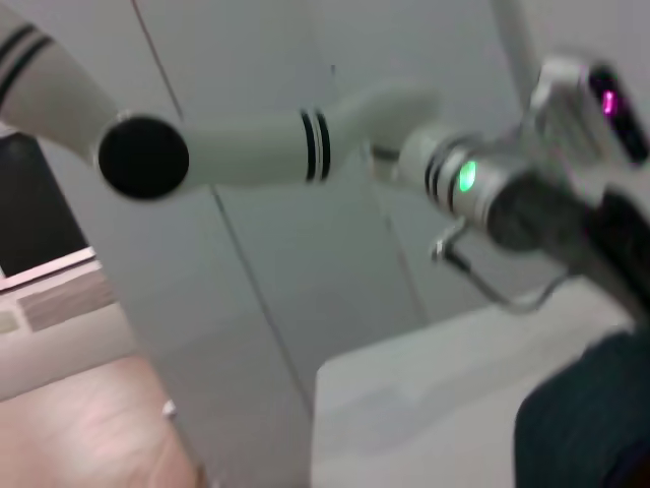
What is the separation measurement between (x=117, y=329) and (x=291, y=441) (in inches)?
105.96

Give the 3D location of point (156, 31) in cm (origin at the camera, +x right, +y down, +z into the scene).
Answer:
(-42.8, -52.6, 151.4)

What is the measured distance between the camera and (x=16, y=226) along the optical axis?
4212 millimetres

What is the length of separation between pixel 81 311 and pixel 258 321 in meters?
3.17

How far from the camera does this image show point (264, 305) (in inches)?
65.73

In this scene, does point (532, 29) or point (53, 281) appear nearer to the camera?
point (532, 29)

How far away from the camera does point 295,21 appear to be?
149.3 cm

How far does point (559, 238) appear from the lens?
0.35 meters

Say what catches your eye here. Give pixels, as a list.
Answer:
- bag [589, 417]

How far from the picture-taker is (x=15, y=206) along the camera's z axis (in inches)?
164.50

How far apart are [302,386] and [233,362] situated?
0.673 feet

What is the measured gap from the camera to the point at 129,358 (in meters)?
3.68

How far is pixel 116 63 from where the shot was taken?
152.8cm

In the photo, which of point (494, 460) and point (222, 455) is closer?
point (494, 460)

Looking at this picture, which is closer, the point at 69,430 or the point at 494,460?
the point at 494,460

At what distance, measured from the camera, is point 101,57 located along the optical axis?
1.52 m

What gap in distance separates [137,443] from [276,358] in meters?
1.17

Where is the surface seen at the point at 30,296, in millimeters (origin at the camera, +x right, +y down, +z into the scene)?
(-2163, 359, 4459)
